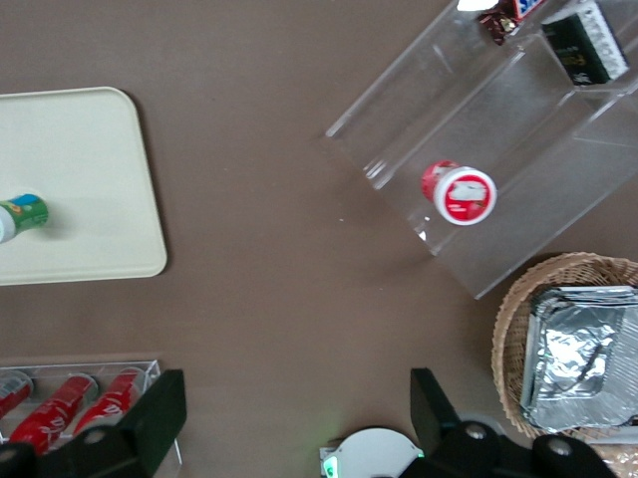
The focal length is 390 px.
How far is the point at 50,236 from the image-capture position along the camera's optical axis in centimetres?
56.0

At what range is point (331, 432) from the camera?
0.669 m

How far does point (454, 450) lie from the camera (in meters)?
0.087

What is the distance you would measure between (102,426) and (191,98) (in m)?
0.476

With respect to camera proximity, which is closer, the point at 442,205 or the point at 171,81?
the point at 442,205

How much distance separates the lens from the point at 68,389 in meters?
0.593

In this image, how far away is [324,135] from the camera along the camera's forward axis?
1.675 feet

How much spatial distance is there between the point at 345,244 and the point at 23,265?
0.487 meters

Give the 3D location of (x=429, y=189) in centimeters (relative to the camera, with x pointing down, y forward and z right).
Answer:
(-5.3, 40.8, 11.2)

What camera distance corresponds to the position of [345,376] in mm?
632

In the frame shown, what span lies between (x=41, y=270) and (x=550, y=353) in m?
0.761

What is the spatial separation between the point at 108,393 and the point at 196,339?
5.65 inches

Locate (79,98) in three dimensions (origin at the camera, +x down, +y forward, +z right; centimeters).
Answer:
(-18.6, 49.8, -32.0)

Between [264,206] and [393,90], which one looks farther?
[264,206]

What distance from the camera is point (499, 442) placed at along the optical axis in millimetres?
92

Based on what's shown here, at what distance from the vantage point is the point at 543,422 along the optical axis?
566mm

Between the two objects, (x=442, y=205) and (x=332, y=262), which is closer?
(x=442, y=205)

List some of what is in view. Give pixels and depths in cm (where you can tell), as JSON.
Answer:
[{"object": "clear acrylic stand", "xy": [518, 148]}, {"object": "red-lidded bottle", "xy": [459, 192], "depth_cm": 35.8}]
